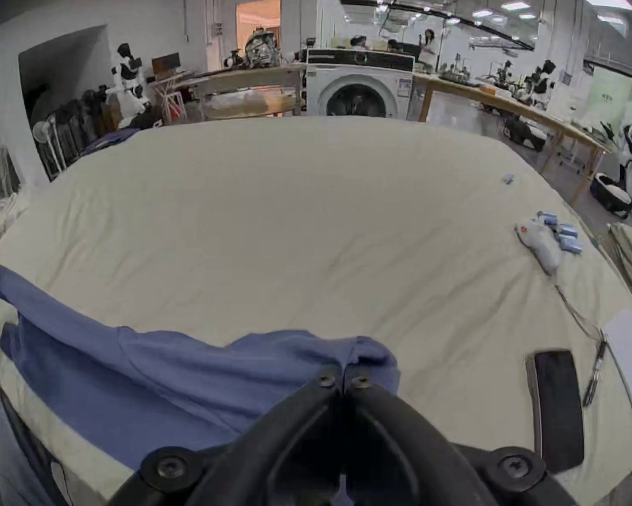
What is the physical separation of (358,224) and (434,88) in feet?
4.251

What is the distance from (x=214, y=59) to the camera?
14.754ft

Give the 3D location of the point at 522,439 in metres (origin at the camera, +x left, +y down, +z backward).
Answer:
(-0.216, 0.202, -0.148)

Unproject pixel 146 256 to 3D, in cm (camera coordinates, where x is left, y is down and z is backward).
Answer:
(29.0, 0.4, -36.3)

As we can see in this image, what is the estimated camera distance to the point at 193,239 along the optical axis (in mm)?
387

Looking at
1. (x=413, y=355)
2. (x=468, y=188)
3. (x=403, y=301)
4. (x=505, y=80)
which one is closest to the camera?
(x=413, y=355)

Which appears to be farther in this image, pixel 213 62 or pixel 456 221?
pixel 213 62

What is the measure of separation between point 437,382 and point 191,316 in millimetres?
301

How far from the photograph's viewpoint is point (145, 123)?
9.123 feet

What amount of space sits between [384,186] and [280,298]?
318 mm

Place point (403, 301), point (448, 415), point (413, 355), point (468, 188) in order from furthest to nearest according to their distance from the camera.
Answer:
1. point (468, 188)
2. point (403, 301)
3. point (413, 355)
4. point (448, 415)

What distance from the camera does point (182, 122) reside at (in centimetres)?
336.4

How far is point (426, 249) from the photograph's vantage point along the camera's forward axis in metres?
0.352

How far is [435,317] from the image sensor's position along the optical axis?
0.888 feet

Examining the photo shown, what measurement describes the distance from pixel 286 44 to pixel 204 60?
1942mm

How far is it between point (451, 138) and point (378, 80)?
683mm

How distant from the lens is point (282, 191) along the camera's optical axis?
47.3cm

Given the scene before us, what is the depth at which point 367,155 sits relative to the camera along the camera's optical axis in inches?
23.27

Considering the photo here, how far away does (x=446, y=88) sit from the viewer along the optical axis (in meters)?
1.079

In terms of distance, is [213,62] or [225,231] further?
[213,62]

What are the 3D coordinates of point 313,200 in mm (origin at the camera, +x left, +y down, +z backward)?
(5, -96, -448)

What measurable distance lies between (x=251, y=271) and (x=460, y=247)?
12.70 inches

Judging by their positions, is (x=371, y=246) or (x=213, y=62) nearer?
(x=371, y=246)
